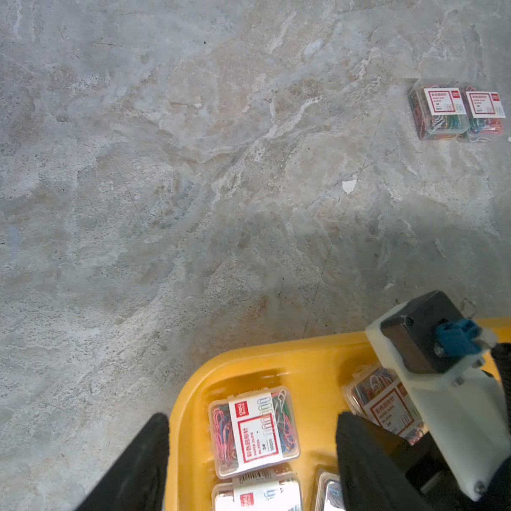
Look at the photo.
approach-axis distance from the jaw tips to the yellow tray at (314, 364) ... 13.4 cm
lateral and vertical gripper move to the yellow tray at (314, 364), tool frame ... right: 5.9 cm and down: 11.2 cm
